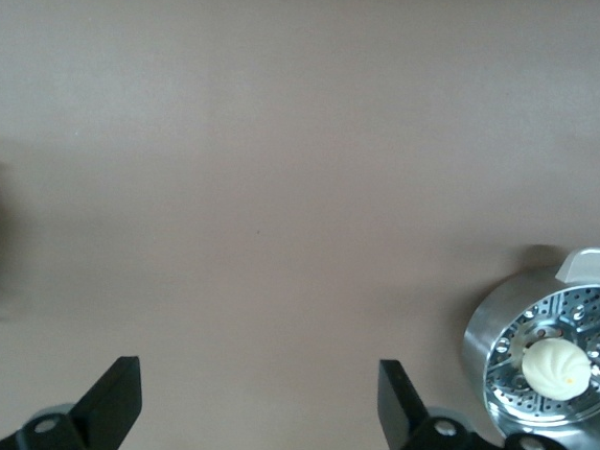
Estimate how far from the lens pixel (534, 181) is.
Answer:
20.4 in.
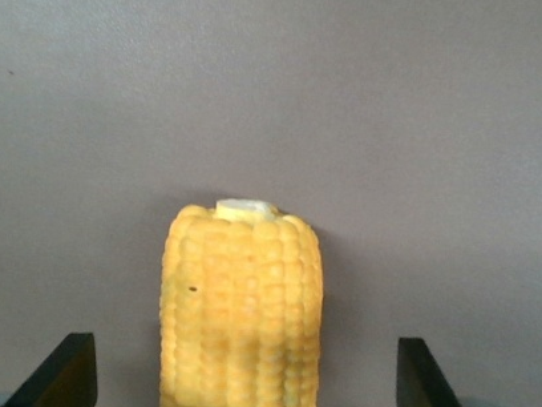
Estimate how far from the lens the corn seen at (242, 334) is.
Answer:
5.6 in.
